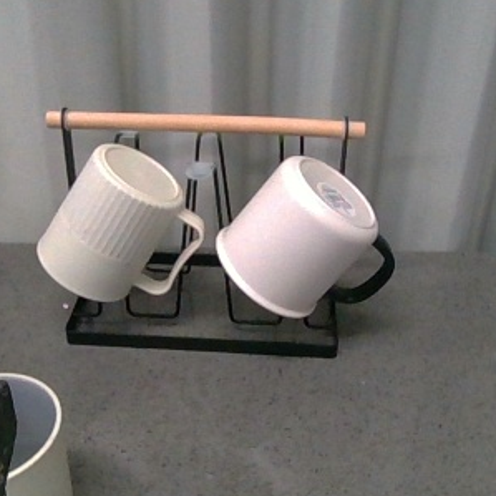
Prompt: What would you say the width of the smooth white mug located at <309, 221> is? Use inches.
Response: 4.5 inches

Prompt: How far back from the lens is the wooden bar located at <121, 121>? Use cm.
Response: 51.9 centimetres

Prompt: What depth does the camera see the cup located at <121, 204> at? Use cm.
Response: 46.1 centimetres

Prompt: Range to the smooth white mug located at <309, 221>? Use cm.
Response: 44.6 centimetres

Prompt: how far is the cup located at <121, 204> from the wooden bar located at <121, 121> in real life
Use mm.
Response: 91 millimetres

